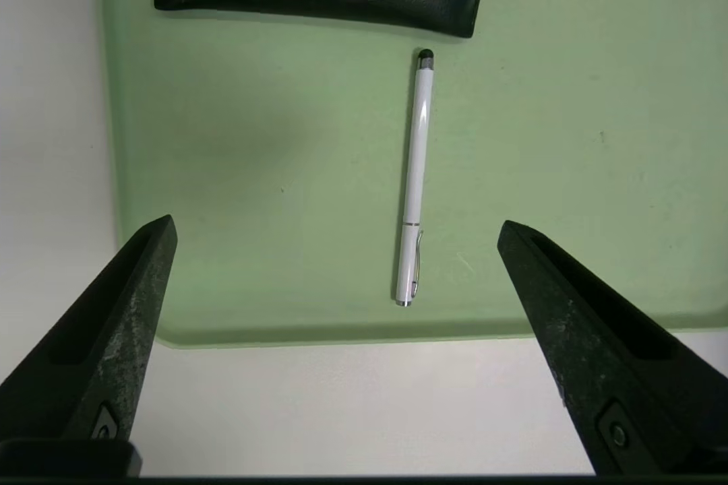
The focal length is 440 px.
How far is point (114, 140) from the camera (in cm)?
23.5
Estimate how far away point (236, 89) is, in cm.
23.1
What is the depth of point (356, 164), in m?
0.240
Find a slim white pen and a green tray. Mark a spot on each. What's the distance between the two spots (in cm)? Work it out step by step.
Slim white pen: pixel (409, 246), depth ≈ 24.7 cm
Green tray: pixel (583, 140), depth ≈ 24.3 cm
Gap in the image plane ≈ 11.5 cm
Depth gap = 24.7 - 24.3 = 0.4 cm
Total distance = √(gap in the image plane² + depth gap²) = √(11.5² + 0.4²) = 11.5 cm
